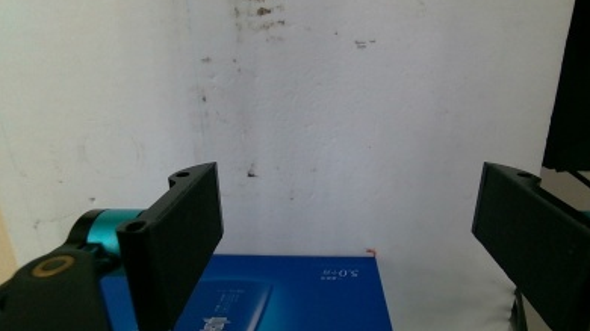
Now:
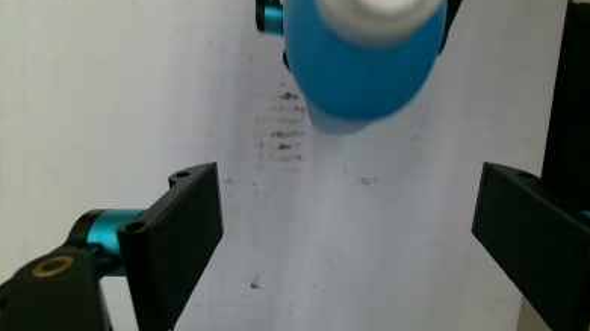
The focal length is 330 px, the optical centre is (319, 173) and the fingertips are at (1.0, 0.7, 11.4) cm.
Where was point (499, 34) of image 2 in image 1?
out of view
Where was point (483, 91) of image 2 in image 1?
out of view
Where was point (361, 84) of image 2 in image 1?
out of view
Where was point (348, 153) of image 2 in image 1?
[338, 11]
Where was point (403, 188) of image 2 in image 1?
[404, 48]
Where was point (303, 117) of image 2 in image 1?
out of view
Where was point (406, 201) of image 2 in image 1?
[409, 64]
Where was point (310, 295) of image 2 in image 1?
[311, 179]
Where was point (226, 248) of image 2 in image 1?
[216, 136]
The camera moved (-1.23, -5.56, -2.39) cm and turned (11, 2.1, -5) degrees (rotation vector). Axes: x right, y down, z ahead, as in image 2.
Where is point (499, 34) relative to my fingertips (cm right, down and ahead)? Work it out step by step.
Match in image 1: out of view, so can't triangulate
Depth: about 29.0 cm
Right of the camera: about 16.1 cm
Down from the camera: about -12.5 cm
Offset = (right, down, depth) - fingertips = (16.1, -12.5, 29.0) - (1.0, 0.7, 11.4) = (15.1, -13.2, 17.6) cm
Is that point where the fingertips would close? no
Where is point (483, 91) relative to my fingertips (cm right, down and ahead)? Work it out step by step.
Match in image 1: out of view, so can't triangulate
Depth: about 29.5 cm
Right of the camera: about 14.8 cm
Down from the camera: about -7.5 cm
Offset = (right, down, depth) - fingertips = (14.8, -7.5, 29.5) - (1.0, 0.7, 11.4) = (13.8, -8.2, 18.1) cm
Is that point where the fingertips would close? no
